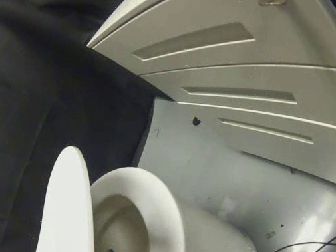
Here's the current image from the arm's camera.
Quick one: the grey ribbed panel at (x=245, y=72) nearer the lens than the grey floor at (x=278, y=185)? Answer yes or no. Yes.
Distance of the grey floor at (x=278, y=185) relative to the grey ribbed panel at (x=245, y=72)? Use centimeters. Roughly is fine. 49 centimeters.
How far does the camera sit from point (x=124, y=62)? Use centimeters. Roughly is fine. 39 centimeters.
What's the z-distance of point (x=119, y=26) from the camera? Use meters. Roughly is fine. 0.26 meters.
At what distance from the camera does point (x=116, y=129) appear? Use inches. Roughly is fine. 46 inches.
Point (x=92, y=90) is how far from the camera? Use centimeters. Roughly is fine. 110 centimeters.
